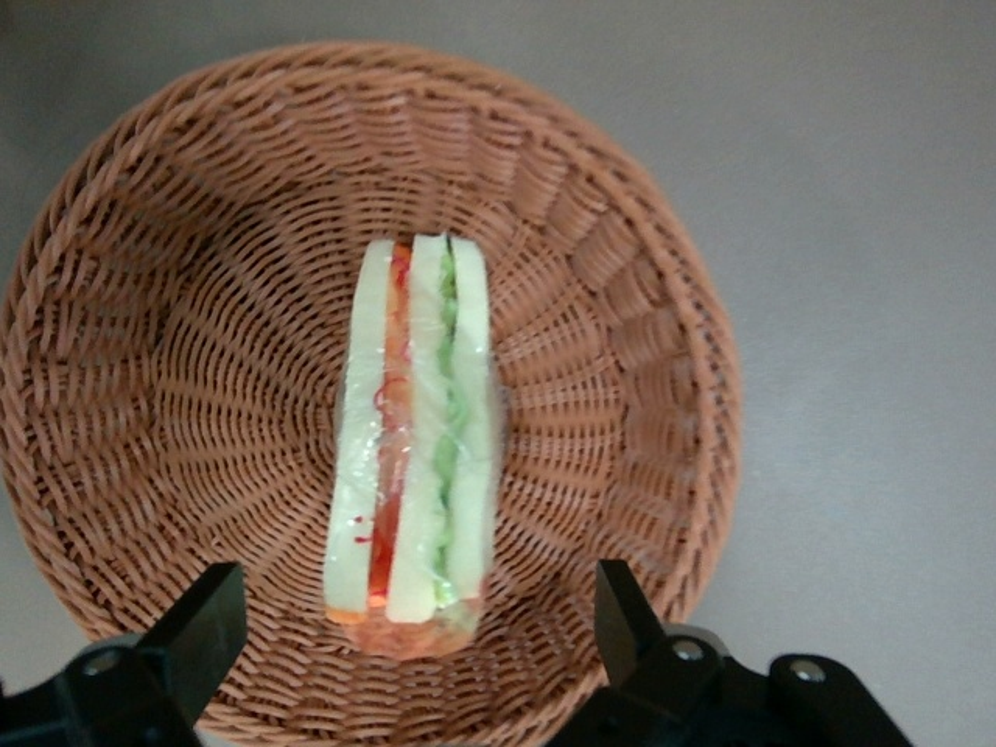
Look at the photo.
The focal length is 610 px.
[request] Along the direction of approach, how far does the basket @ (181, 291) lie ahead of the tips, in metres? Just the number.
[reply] 0.111
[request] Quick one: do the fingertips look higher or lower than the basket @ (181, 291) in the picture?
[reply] lower
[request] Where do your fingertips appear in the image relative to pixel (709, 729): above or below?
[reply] above
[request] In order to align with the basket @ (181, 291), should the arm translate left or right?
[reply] left
